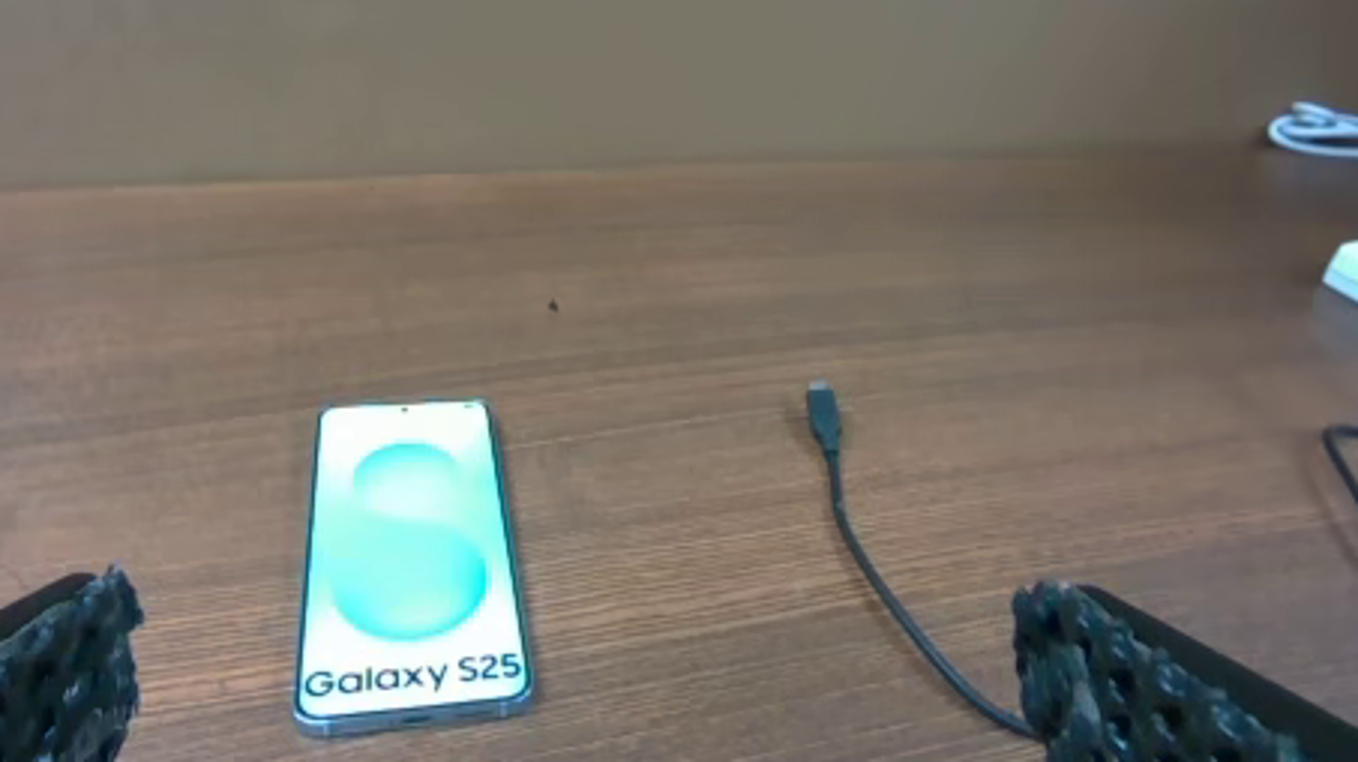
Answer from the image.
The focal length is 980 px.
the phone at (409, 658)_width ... 68 mm
